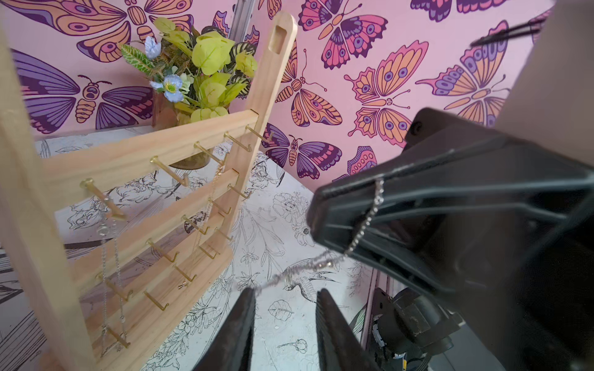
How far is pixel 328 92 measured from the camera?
2.045ft

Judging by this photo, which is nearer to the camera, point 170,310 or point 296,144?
point 170,310

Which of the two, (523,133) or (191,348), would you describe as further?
(191,348)

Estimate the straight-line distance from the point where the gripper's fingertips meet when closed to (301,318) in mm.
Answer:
343

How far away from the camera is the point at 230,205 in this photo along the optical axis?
13.17 inches

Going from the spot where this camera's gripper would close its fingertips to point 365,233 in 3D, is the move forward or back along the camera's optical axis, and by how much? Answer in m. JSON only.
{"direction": "back", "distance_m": 0.023}

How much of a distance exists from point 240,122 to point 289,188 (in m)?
0.44

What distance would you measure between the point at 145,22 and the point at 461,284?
675mm

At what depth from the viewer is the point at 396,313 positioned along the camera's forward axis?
36.8 centimetres

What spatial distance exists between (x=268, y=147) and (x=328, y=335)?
0.74 metres

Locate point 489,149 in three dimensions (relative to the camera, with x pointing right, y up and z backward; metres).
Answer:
(0.078, 0.012, -0.080)

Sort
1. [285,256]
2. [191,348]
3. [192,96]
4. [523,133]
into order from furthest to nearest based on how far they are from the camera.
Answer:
1. [192,96]
2. [285,256]
3. [191,348]
4. [523,133]

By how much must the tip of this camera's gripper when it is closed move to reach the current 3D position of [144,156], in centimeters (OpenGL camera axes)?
(-9.6, 6.7, -4.5)

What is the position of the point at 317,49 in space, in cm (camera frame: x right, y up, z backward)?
(8.9, 35.8, -60.1)

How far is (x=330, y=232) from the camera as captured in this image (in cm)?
6.9

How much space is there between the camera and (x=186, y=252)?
11.19 inches

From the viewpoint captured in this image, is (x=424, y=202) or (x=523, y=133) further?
(x=523, y=133)

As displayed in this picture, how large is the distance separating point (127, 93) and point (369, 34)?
24.89 inches

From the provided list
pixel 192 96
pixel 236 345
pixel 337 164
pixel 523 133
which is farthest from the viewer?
pixel 337 164

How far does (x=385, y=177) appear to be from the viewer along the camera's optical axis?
0.07 meters

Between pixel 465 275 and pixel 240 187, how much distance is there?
27.1 centimetres

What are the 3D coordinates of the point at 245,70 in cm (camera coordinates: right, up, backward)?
(-9.2, 23.1, -46.0)

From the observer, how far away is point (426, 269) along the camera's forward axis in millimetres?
85

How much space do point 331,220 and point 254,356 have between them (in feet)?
1.12

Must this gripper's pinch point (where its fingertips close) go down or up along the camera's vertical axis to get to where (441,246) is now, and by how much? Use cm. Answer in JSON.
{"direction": "up", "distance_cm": 2.5}

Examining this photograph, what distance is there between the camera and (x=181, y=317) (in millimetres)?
300

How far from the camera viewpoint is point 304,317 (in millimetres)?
386
